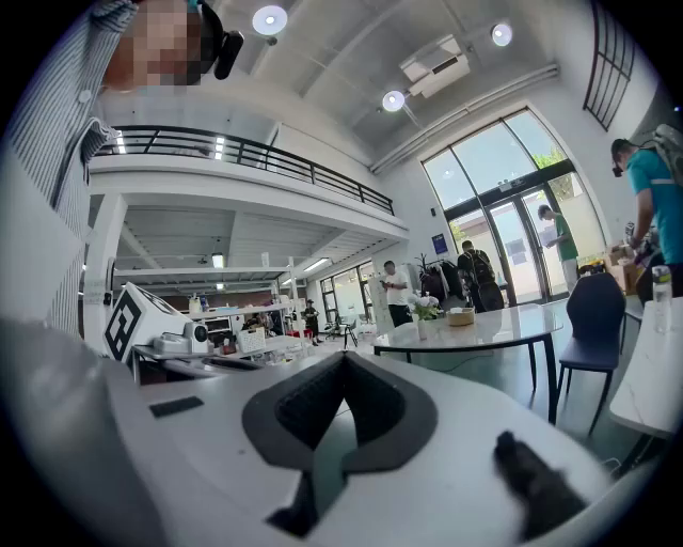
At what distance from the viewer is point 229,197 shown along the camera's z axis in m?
1.593

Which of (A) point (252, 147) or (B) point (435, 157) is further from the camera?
(B) point (435, 157)

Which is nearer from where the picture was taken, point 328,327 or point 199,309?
point 199,309

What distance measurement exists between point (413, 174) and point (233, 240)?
4.823 meters

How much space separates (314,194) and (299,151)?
5.617 feet

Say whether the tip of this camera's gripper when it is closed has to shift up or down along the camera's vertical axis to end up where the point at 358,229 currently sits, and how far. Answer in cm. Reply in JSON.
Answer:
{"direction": "up", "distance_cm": 92.0}

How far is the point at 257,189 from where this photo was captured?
1829 millimetres

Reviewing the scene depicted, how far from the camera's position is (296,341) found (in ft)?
5.639

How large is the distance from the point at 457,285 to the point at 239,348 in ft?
12.886

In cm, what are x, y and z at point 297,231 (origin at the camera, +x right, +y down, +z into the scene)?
(-97.6, -86.5, 321.6)

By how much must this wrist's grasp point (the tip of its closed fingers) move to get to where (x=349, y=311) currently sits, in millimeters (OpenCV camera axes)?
(214, 1448, 6067)

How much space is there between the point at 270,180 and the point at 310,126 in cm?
271.3

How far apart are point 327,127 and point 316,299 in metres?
5.632

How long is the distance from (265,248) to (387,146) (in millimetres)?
4854

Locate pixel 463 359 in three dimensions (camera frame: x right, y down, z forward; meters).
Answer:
(1.609, 1.166, 1.722)

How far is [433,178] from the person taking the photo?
12.632 ft

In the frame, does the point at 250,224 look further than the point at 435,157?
No

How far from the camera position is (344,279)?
6.313 meters

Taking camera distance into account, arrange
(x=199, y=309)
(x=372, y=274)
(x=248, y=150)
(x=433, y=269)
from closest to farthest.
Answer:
(x=199, y=309) → (x=248, y=150) → (x=433, y=269) → (x=372, y=274)

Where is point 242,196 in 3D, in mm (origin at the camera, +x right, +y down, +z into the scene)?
(-1259, -955, 1697)

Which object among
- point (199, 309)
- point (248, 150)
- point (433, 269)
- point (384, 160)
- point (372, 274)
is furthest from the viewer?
point (372, 274)

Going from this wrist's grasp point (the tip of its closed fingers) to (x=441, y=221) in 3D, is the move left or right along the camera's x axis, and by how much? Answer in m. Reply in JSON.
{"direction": "right", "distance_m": 2.426}

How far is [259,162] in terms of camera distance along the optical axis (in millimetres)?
2330

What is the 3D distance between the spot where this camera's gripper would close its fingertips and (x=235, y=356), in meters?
1.722

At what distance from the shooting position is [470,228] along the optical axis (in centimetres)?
330.4

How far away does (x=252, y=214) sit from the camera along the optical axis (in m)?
2.317

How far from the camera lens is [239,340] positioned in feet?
4.489
